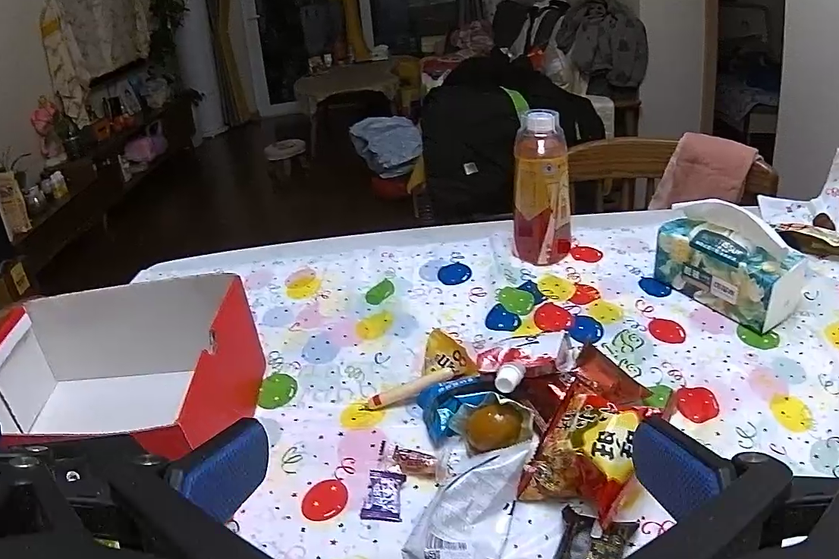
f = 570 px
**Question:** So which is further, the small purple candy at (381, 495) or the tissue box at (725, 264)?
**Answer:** The tissue box

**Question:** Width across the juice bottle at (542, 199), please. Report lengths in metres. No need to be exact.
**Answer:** 0.07 m

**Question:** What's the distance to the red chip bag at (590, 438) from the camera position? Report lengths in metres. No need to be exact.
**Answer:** 0.36 m

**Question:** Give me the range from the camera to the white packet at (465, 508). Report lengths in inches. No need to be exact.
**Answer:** 14 in

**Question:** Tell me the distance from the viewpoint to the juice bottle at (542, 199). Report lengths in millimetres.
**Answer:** 651 mm

